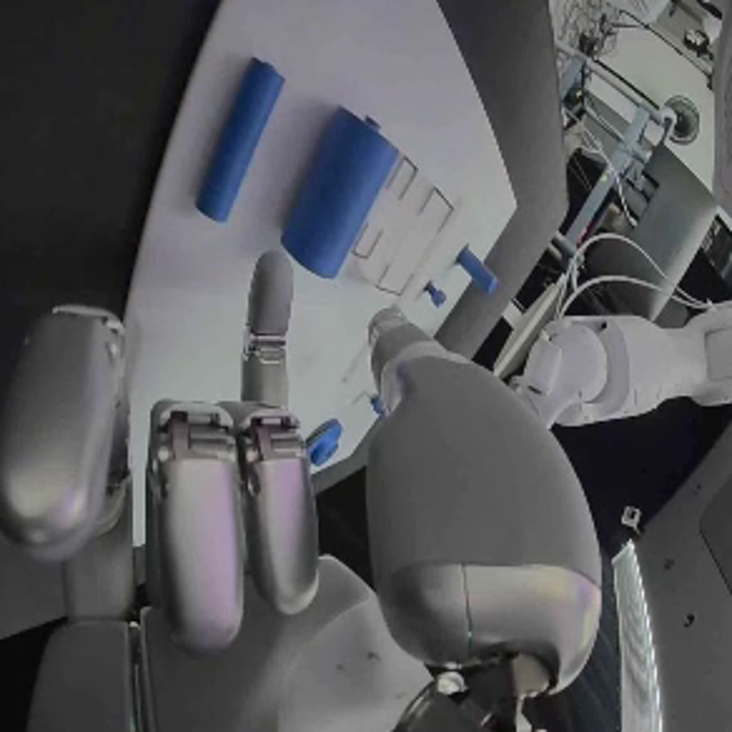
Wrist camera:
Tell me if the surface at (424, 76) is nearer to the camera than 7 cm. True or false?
False.
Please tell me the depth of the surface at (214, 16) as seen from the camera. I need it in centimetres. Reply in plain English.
About 8.1 cm.
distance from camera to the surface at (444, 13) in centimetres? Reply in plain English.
14.5 cm, roughly.
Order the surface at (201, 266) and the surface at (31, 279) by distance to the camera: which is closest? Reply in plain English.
Closer: the surface at (31, 279)
